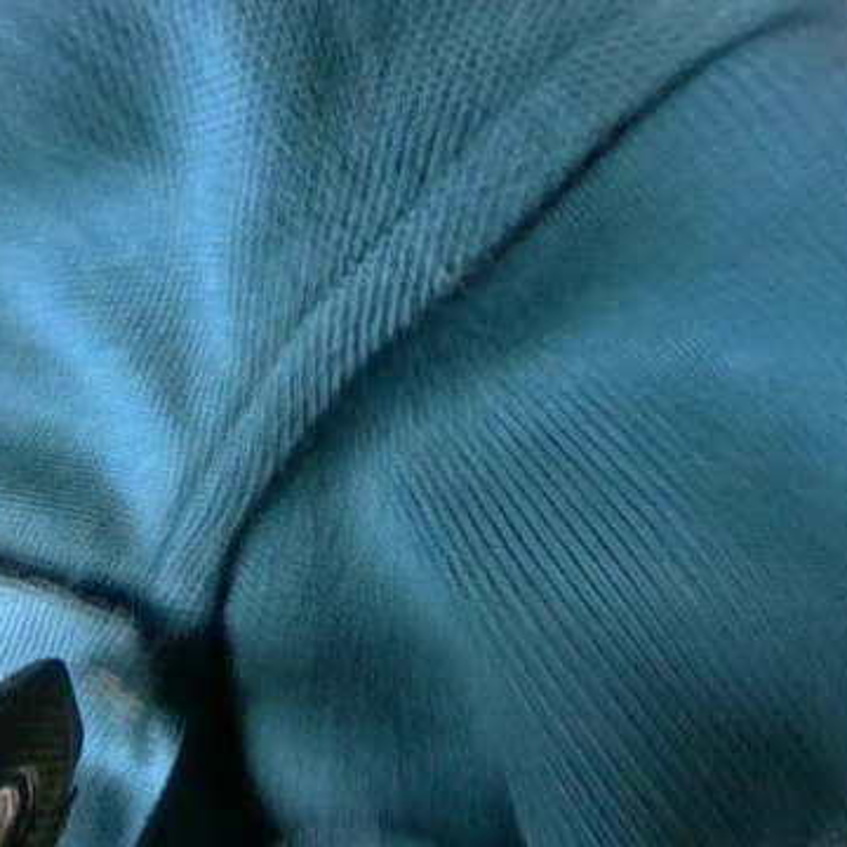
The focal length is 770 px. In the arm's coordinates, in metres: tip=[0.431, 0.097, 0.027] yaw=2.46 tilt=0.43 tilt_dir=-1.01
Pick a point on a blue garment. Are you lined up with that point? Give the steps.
Blue garment: at (579, 363)
Spot straight below the gripper: (467, 689)
Gap right in the image ≈ 0.010 m
Gap up in the image ≈ 0.040 m
Image right, in the arm's axes = (cos(yaw), sin(yaw)) = (cos(2.46), sin(2.46)) = (-0.777, 0.630)
Image up, in the arm's axes = (-sin(yaw), cos(yaw)) = (-0.630, -0.777)
Move = gap right · image right + gap up · image up = 0.010 · (-0.777, 0.630) + 0.040 · (-0.630, -0.777) = (-0.033, -0.025) m
Target = tip + move = (0.431, 0.097) + (-0.033, -0.025) = (0.398, 0.072) m
Distance to move = √((-0.033)² + (-0.025)²) = 0.041 m
Lined up (within 0.02 m)? 0.041 ≥ 0.02, so no
